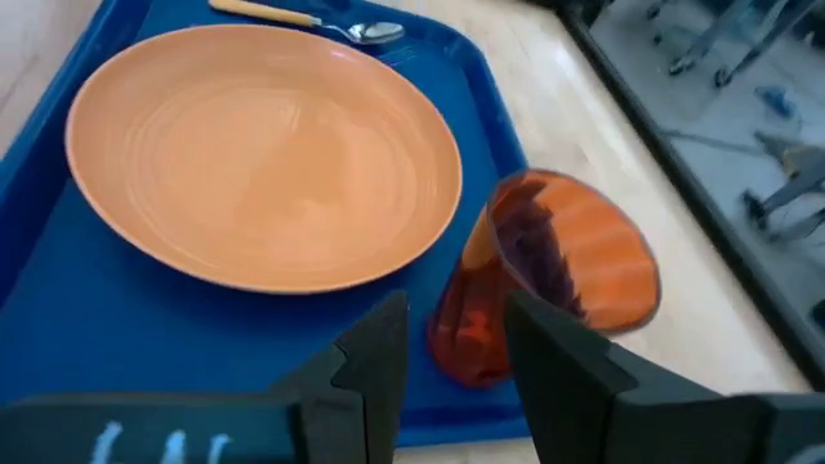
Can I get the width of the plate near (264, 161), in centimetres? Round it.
roughly 23 centimetres
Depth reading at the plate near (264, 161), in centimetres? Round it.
Estimated at 30 centimetres.
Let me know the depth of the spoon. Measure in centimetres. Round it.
Estimated at 44 centimetres.
